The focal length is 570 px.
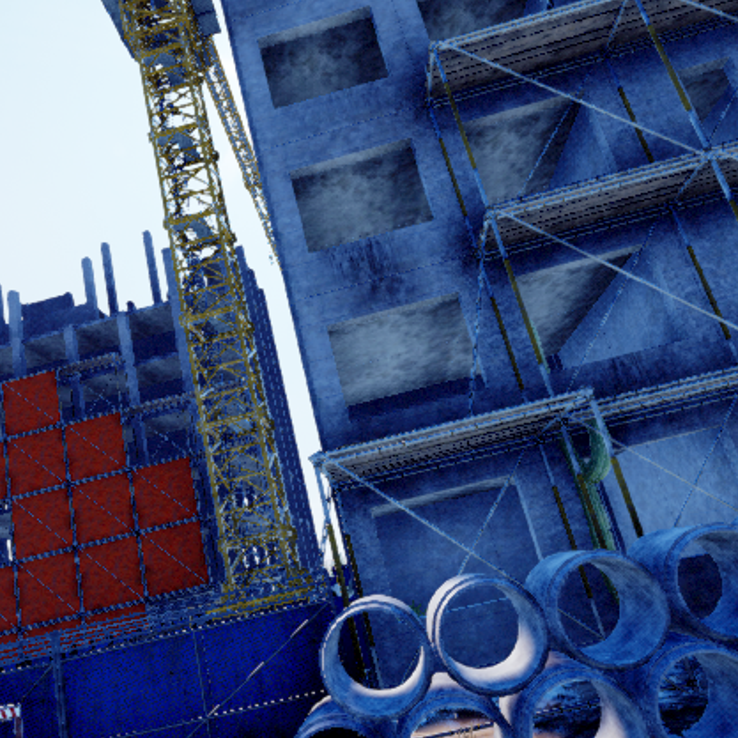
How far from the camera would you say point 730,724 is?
5931 mm

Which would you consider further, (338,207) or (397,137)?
(338,207)

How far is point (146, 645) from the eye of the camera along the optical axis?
7.27 m

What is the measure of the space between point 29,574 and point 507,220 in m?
34.6

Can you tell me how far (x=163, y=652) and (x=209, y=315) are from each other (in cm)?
1917

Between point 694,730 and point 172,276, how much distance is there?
3990 cm

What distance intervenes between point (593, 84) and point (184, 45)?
23629mm

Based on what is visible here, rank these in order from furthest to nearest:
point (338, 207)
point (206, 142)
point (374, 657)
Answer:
1. point (206, 142)
2. point (338, 207)
3. point (374, 657)

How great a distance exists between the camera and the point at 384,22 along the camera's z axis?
1491cm

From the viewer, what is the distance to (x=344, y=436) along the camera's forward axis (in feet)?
37.7

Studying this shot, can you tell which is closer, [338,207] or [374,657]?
[374,657]

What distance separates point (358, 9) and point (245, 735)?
16.0 meters

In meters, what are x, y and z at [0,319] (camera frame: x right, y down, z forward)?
(-30.11, -3.92, 44.70)

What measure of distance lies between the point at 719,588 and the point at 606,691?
5.54 meters

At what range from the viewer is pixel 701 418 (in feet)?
37.0

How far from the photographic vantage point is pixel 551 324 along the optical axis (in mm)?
17289

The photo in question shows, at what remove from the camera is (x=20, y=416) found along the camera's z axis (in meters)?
35.4

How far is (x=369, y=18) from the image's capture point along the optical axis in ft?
52.5

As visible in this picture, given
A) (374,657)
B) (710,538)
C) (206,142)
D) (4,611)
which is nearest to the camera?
(710,538)

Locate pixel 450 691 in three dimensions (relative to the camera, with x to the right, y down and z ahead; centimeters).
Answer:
(85, 341, 571)

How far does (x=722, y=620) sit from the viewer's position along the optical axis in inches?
259

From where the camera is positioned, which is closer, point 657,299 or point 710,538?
point 710,538

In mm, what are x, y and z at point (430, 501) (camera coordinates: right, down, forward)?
(1903, 4273, 17770)
